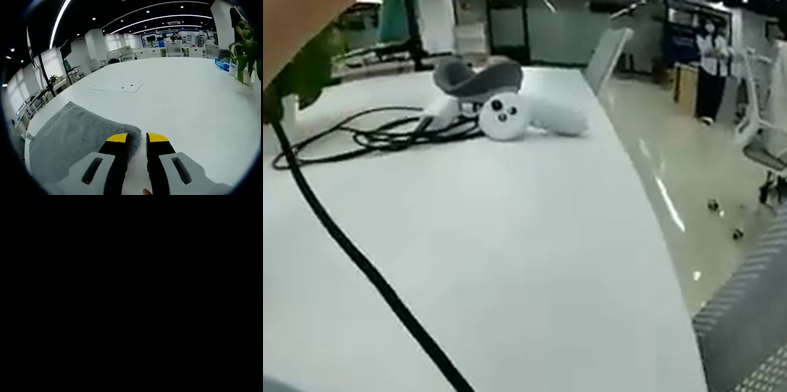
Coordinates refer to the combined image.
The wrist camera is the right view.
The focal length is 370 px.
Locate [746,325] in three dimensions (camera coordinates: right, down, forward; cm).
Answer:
(11.9, 5.6, 15.9)

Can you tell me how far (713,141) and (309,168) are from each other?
177.06 inches

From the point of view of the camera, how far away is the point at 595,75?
1112 mm

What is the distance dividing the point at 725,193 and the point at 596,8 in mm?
4198

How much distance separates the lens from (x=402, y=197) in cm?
31.1

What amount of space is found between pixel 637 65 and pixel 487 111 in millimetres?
6278

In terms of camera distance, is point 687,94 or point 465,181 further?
point 687,94

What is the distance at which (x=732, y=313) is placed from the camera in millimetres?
170

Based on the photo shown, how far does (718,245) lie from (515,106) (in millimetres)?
2023

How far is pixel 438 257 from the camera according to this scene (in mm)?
226

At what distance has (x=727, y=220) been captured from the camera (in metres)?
2.35

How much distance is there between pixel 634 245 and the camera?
0.25 meters

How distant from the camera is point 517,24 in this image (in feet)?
18.48

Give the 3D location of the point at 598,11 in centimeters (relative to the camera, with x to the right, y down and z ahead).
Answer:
(136.1, -318.5, 564.0)

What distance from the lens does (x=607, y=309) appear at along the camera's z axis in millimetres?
187

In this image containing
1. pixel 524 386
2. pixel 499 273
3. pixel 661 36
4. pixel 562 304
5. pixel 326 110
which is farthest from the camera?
pixel 661 36

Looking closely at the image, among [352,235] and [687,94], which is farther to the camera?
[687,94]
